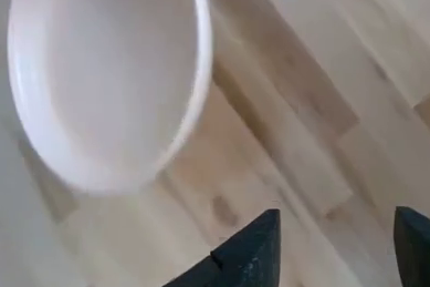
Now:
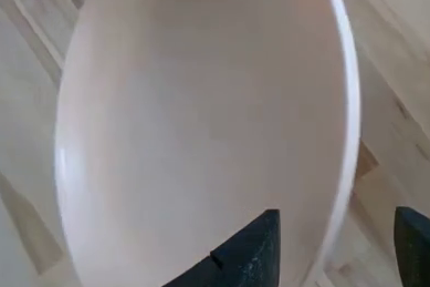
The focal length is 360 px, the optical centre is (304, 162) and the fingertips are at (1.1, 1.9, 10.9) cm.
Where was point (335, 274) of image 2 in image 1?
[323, 221]
